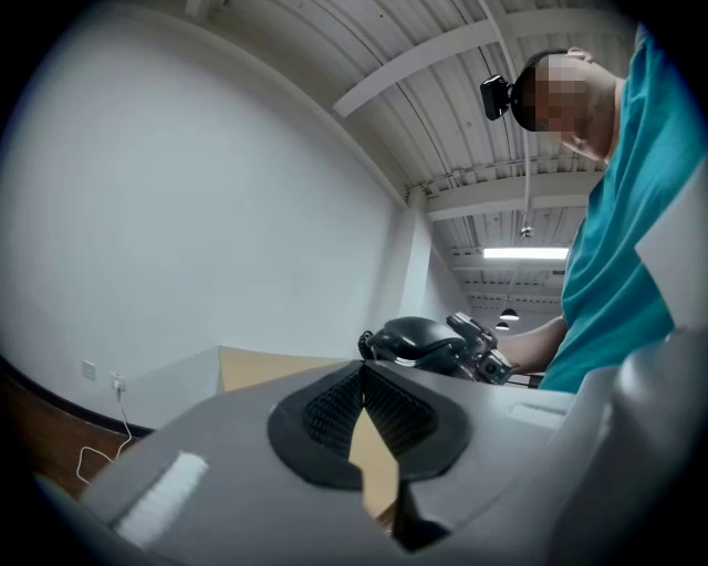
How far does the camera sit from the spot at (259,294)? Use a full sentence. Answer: The spot at (259,294) lies at roughly 83.7cm from the camera.
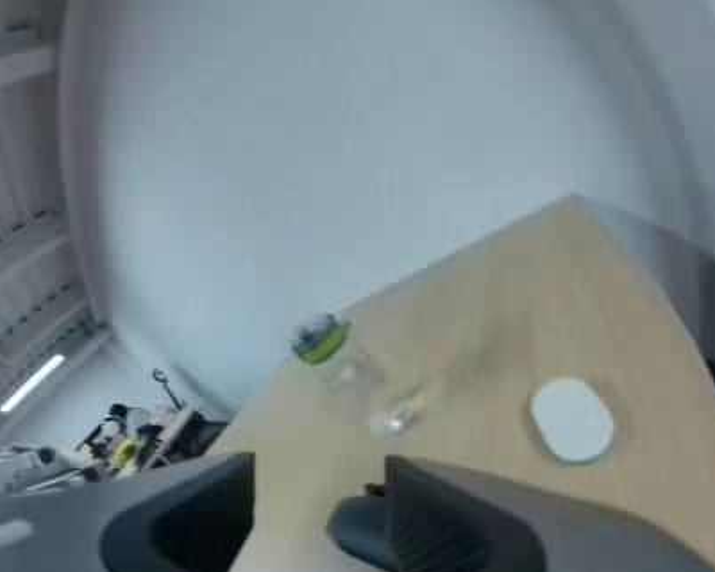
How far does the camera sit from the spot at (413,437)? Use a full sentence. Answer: The spot at (413,437) lies at roughly 26.9cm from the camera.
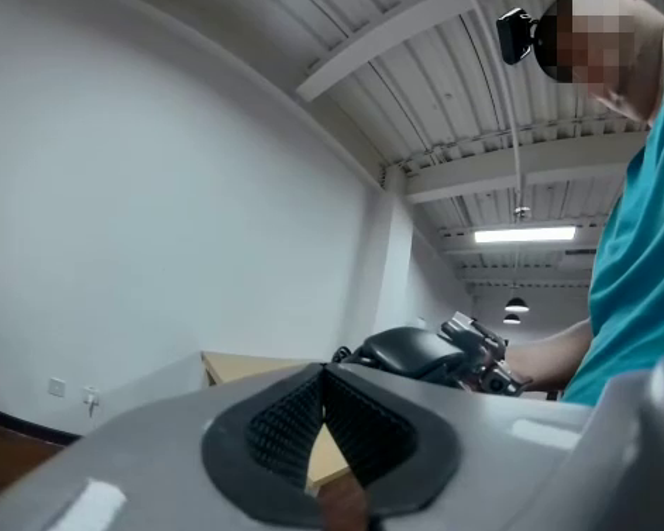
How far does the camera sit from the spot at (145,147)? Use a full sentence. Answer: The spot at (145,147) lies at roughly 72.7cm from the camera.
